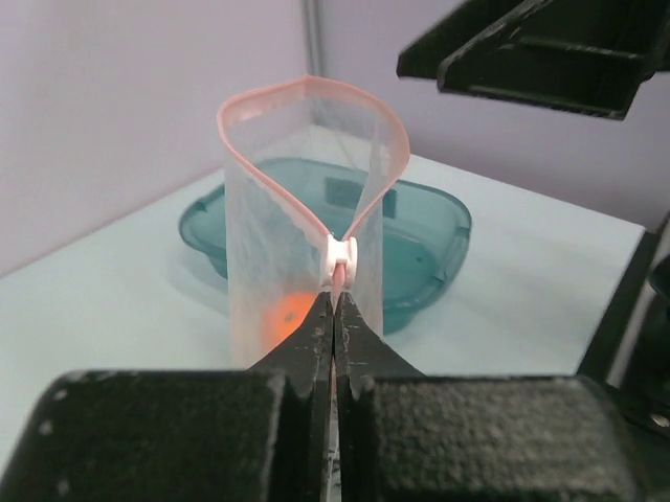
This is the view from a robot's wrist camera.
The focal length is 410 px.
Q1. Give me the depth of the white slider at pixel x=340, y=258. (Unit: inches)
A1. In this image, the depth of the white slider at pixel x=340, y=258 is roughly 3.9 inches.

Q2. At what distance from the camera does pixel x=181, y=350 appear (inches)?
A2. In camera coordinates, pixel x=181, y=350 has a depth of 19.0 inches.

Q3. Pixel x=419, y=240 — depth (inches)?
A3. The estimated depth of pixel x=419, y=240 from the camera is 24.0 inches.

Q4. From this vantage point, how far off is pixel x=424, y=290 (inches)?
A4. Seen from the camera, pixel x=424, y=290 lies at a depth of 16.8 inches.

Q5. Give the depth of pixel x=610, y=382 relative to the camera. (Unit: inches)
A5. In this image, the depth of pixel x=610, y=382 is roughly 16.7 inches.

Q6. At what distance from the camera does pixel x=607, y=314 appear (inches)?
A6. Pixel x=607, y=314 appears at a camera distance of 19.7 inches.

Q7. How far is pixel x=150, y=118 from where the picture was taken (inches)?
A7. The camera's distance to pixel x=150, y=118 comes out to 27.6 inches.

